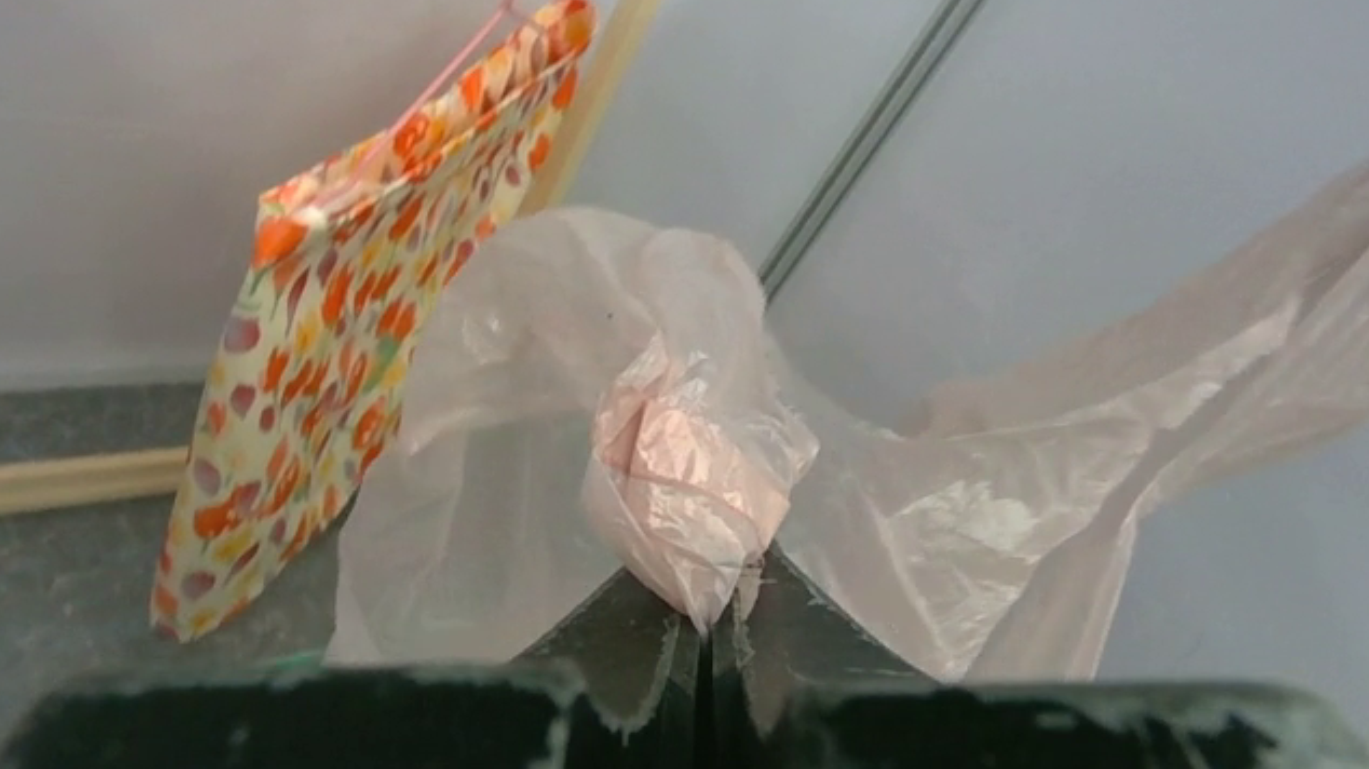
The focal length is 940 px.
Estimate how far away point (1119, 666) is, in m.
0.888
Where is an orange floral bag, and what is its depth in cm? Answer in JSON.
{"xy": [353, 297], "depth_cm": 58.2}
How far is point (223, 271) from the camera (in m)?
0.776
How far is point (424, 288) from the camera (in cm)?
71.9
